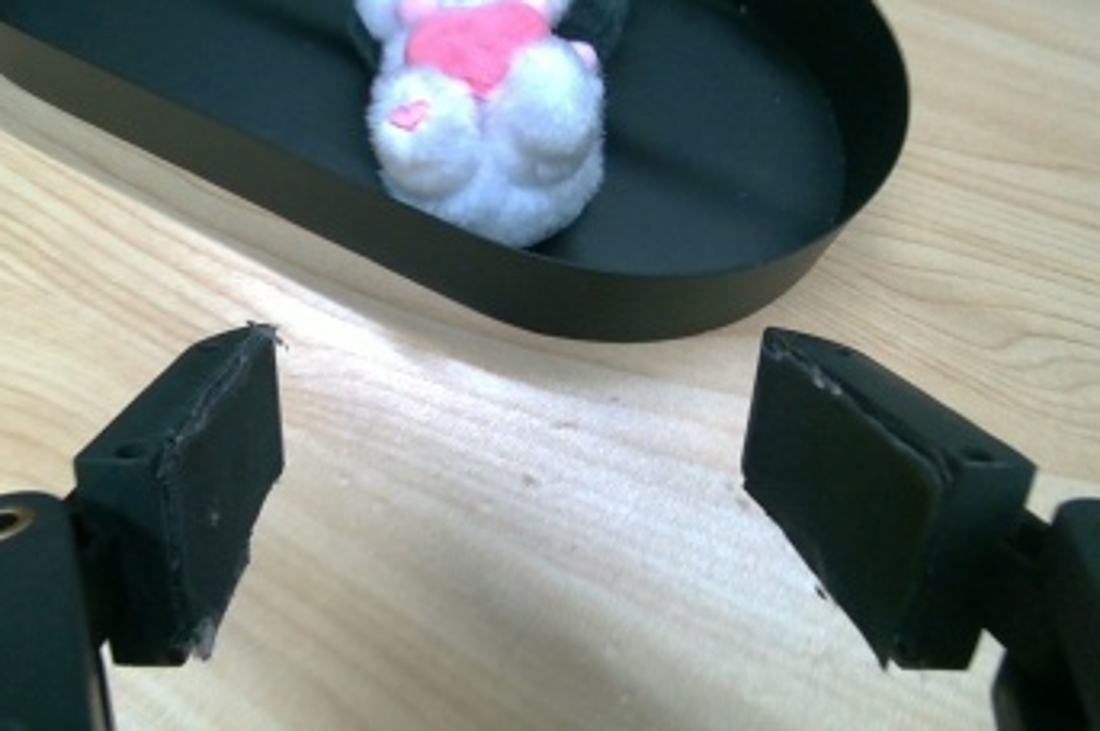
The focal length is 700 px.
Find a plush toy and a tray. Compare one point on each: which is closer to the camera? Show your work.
Plush toy: at (489, 84), depth ≈ 14.6 cm
Tray: at (197, 52), depth ≈ 21.3 cm
Comparison: 14.6 < 21.3
Closer: plush toy
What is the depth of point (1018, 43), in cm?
23.5
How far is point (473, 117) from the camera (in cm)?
14.5
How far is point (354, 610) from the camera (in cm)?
14.1
